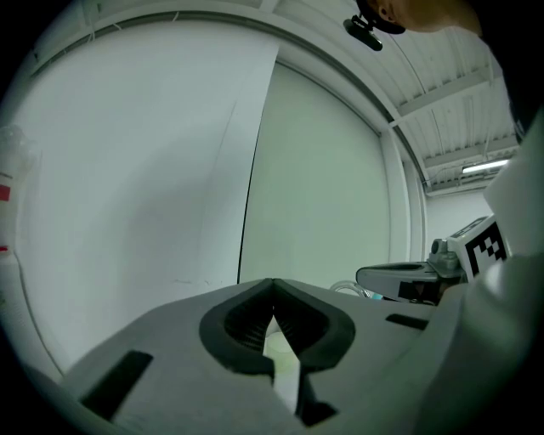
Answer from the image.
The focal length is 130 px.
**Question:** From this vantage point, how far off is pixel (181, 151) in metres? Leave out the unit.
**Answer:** 0.262

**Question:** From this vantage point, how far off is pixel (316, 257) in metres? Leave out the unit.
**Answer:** 0.573

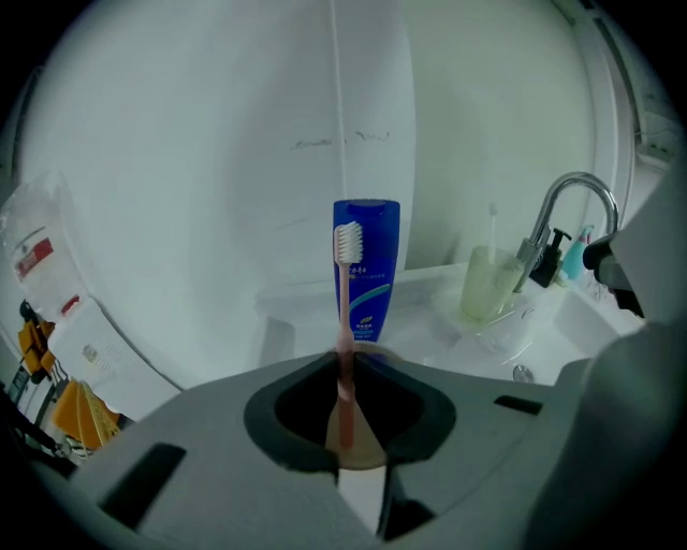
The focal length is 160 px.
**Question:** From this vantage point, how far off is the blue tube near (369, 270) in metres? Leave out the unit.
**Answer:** 0.129

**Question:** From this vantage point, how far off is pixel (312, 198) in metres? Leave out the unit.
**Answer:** 0.190

